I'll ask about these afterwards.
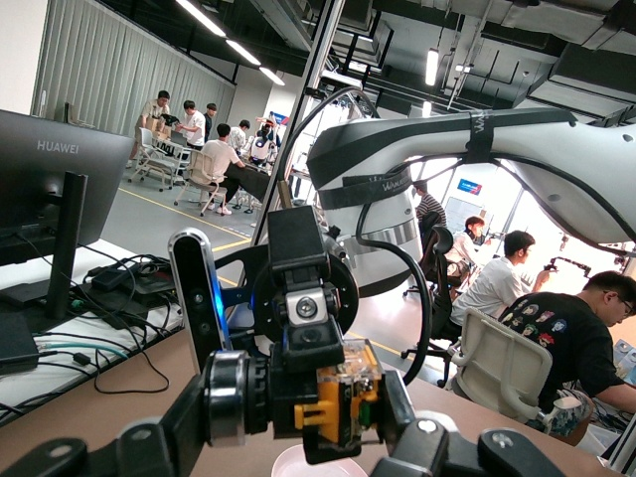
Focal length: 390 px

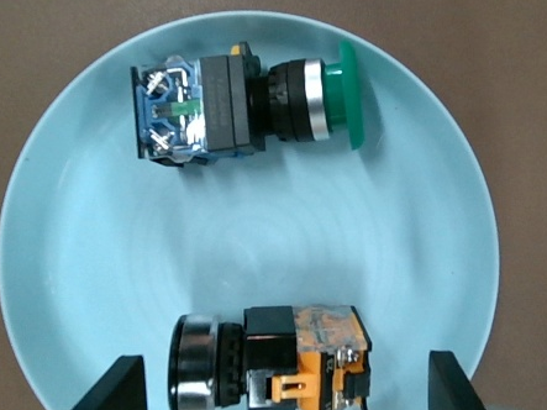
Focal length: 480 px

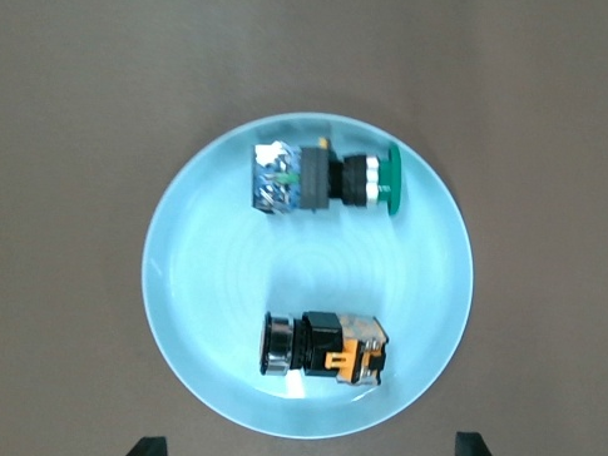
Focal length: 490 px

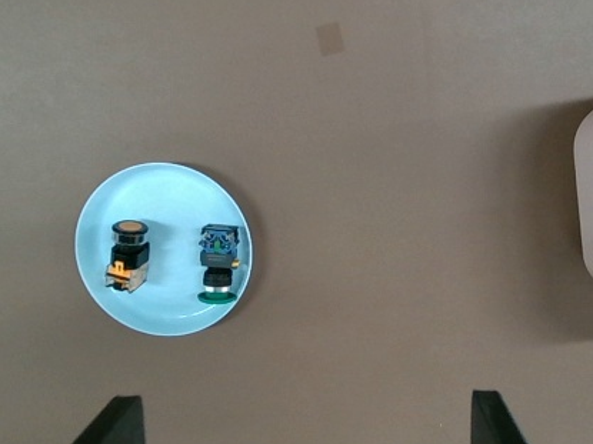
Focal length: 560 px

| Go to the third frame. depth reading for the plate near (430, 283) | 281 mm |
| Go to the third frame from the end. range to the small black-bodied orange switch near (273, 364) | 161 mm |
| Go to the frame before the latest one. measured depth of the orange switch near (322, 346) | 251 mm |
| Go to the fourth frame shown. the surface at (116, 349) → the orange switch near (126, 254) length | 128 mm |
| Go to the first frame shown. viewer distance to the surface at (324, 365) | 140 mm |
